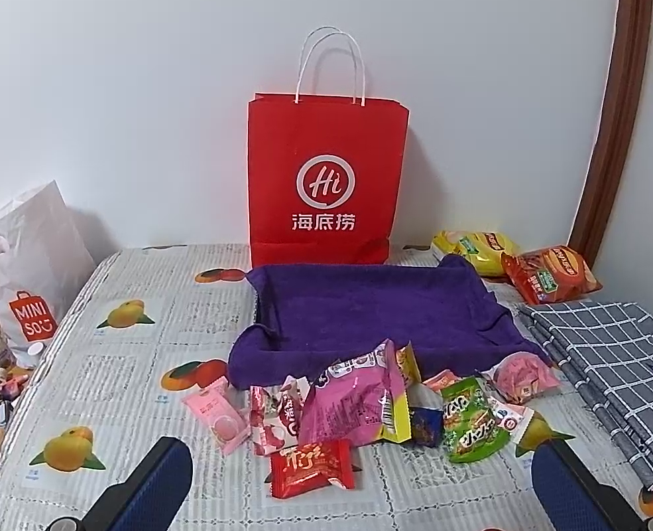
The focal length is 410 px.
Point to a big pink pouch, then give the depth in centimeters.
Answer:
(354,405), 34.7 centimeters

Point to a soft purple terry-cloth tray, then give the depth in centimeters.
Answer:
(370,314), 54.9 centimeters

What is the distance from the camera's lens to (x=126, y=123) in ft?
2.01

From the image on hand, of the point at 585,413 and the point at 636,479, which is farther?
the point at 585,413

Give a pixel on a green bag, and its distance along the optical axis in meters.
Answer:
(473, 428), 0.342 meters

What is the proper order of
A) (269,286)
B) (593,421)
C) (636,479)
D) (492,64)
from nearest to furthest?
1. (636,479)
2. (593,421)
3. (269,286)
4. (492,64)

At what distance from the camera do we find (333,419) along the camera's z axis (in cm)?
34.3

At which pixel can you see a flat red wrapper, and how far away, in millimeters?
[312,466], 308 millimeters

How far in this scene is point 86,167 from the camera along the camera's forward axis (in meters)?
0.64

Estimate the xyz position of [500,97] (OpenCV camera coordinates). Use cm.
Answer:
(30.6, -31.7, 65.5)

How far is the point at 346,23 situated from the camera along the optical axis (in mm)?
575

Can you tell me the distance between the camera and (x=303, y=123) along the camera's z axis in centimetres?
54.0

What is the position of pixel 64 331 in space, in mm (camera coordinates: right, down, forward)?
(-373, 78, 486)

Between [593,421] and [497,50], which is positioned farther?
[497,50]

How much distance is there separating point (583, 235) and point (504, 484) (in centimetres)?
67.6

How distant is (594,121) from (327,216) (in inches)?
23.72

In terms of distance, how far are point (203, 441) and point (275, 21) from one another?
59.3cm

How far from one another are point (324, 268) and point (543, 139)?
0.51 m

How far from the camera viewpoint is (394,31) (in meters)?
0.59

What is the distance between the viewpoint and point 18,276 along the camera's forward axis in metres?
0.54

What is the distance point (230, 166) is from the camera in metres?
0.68
